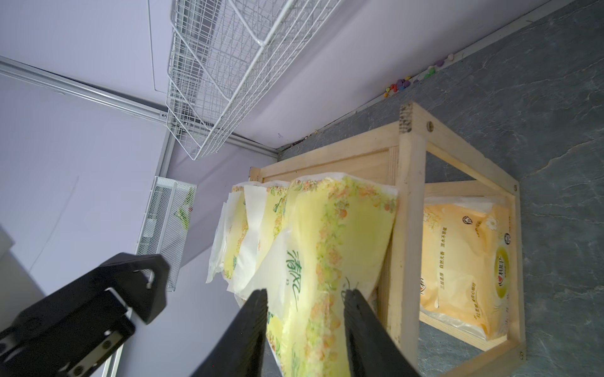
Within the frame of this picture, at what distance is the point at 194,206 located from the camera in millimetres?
727

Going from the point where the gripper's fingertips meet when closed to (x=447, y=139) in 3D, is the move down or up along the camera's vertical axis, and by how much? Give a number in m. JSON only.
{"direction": "up", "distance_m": 0.081}

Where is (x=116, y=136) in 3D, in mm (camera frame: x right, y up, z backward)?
(-568, 135, -644)

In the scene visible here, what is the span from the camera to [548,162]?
0.766 feet

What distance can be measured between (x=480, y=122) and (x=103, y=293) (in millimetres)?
457

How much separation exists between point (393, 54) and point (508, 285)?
346mm

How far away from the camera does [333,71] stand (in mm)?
432

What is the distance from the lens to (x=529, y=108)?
25.4 centimetres

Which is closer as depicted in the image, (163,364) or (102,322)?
(102,322)

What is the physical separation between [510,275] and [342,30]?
1.245 feet

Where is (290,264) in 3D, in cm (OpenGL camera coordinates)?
(-0.8, -4.9, -13.9)

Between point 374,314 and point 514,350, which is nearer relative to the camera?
point 374,314

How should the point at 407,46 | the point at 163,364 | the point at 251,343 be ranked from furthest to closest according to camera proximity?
the point at 163,364 → the point at 407,46 → the point at 251,343

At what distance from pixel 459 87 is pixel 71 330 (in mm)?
509

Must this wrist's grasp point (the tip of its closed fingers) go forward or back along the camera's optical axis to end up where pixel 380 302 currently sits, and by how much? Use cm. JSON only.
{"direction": "forward", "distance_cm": 2.7}

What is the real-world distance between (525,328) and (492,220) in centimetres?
11.8

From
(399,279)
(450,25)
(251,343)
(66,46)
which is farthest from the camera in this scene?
(66,46)

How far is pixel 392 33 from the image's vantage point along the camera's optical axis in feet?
1.096

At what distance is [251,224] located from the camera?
0.246m

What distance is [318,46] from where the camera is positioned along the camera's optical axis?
385mm

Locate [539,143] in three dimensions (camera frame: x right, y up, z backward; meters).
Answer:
(0.272, 0.043, -0.242)

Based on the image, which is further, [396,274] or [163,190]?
[163,190]

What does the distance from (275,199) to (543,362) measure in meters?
0.307

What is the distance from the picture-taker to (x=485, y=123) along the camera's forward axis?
0.948 feet

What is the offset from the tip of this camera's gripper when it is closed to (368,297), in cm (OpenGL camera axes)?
(3.6, -0.9, -2.3)

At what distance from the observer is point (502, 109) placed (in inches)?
10.86

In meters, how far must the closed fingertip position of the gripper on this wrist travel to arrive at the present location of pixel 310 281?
0.025
